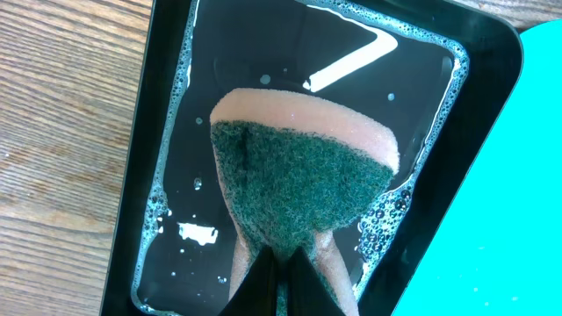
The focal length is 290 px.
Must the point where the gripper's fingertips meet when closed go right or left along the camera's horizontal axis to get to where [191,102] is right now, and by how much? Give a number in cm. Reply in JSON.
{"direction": "left", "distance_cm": 5.7}

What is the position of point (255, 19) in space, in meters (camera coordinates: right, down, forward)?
(-0.016, -0.083, 0.170)

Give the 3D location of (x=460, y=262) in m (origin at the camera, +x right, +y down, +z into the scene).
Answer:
(0.142, 0.082, 0.224)

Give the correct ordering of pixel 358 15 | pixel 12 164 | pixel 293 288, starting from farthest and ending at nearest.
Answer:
pixel 12 164 → pixel 358 15 → pixel 293 288

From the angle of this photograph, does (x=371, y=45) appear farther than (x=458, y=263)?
No

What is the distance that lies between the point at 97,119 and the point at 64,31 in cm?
5.6

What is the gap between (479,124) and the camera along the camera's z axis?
0.164m

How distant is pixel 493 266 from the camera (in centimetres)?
22.6

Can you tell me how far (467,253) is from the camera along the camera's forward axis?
22.2cm

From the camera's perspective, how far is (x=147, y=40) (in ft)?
0.457

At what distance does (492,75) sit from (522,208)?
11.6 centimetres

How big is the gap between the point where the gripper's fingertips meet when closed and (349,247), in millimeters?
134

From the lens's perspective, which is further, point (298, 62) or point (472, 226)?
point (472, 226)

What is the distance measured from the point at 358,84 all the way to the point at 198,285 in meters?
0.191

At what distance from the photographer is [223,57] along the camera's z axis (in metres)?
0.175

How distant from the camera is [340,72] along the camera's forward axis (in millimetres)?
180

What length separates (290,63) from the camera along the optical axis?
0.583 feet

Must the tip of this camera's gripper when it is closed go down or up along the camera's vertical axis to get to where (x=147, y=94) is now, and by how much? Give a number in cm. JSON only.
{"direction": "up", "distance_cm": 6.9}

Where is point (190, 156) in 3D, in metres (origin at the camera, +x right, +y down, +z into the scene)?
(-0.062, -0.002, 0.193)

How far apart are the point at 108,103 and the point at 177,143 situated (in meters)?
0.053

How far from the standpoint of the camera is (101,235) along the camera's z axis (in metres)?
0.215

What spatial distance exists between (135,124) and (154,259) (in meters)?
0.113

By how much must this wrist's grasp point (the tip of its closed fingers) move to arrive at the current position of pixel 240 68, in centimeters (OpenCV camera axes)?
(-2.5, -9.0, 8.2)

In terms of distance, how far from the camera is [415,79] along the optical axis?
0.182 m

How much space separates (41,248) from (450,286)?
32.5cm

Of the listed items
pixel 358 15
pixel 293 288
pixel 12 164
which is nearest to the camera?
pixel 293 288

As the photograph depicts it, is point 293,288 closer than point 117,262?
Yes
